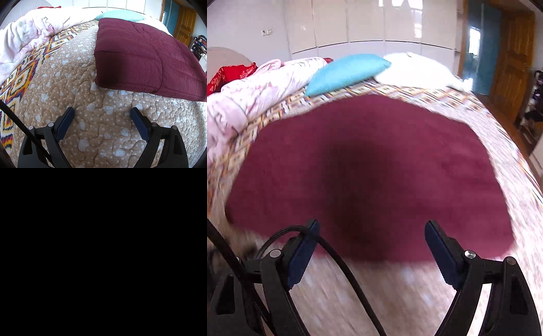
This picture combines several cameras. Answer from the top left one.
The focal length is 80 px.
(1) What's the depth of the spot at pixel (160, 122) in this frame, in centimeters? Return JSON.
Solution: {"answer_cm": 9.7}
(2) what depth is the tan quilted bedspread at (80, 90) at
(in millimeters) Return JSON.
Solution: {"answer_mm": 128}
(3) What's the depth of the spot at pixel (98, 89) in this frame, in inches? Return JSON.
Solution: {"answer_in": 5.2}
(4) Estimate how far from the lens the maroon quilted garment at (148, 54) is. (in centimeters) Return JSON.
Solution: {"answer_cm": 9.2}
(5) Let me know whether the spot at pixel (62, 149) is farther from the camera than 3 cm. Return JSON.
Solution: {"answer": true}
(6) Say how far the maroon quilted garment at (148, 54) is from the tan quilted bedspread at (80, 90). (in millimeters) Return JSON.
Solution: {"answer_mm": 120}
